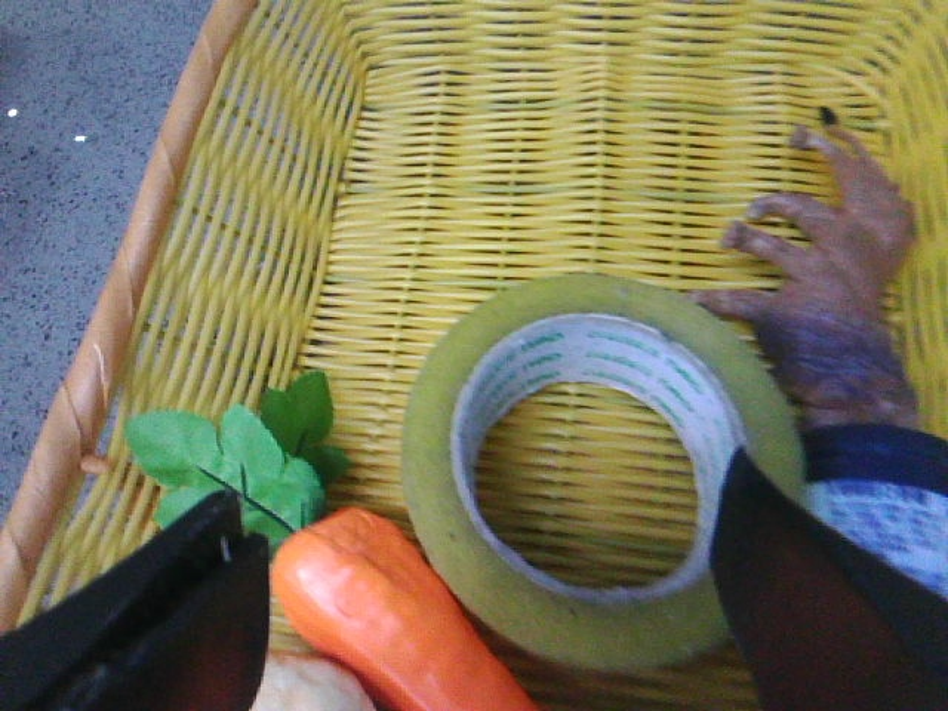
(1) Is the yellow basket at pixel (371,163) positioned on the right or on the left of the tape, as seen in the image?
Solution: Left
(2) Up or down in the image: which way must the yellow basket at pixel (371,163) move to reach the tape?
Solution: Down
